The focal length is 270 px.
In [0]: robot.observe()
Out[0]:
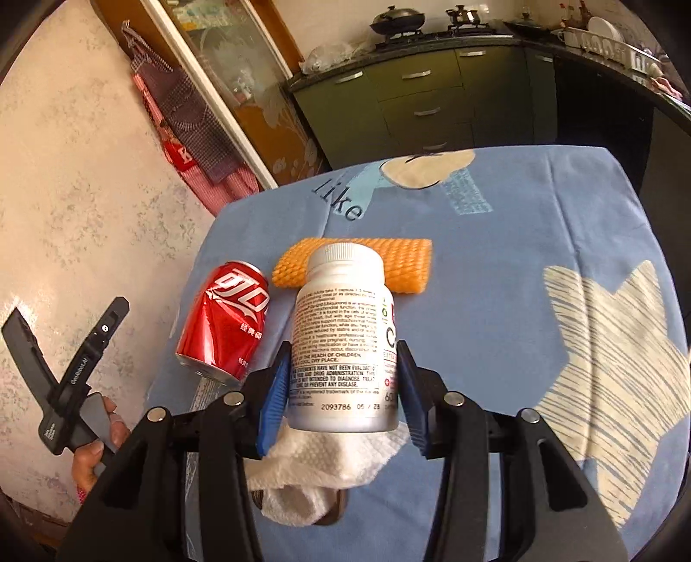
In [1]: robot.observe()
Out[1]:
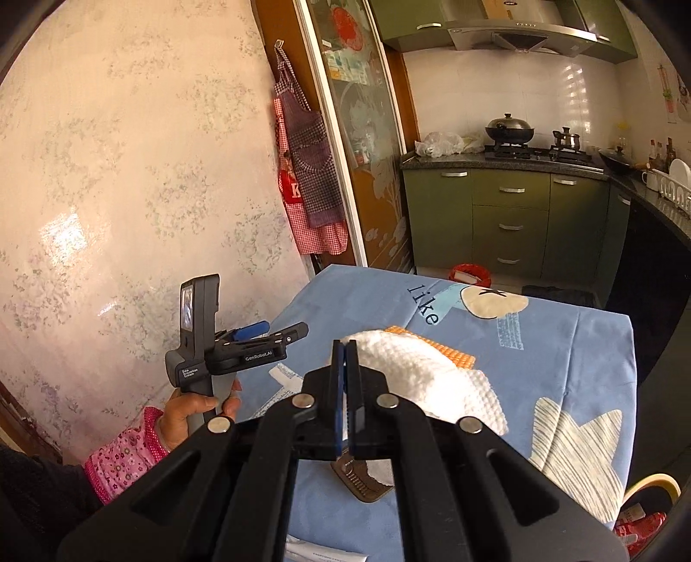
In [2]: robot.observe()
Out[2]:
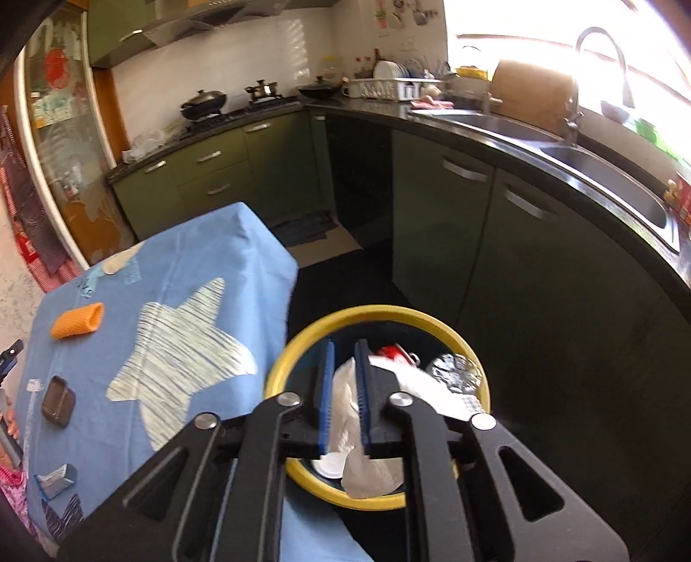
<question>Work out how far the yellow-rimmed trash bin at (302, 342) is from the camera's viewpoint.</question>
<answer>About 11.8 inches</answer>
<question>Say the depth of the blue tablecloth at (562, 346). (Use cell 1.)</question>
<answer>About 11.0 inches</answer>
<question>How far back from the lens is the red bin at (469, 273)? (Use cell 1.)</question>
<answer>About 58.1 inches</answer>
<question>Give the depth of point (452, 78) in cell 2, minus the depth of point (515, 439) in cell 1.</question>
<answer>26.5 inches</answer>
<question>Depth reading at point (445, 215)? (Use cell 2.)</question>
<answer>About 25.8 inches</answer>
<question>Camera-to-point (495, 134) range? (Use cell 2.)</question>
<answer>About 18.1 inches</answer>
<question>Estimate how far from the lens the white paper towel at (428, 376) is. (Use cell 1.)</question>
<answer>About 4.7 inches</answer>
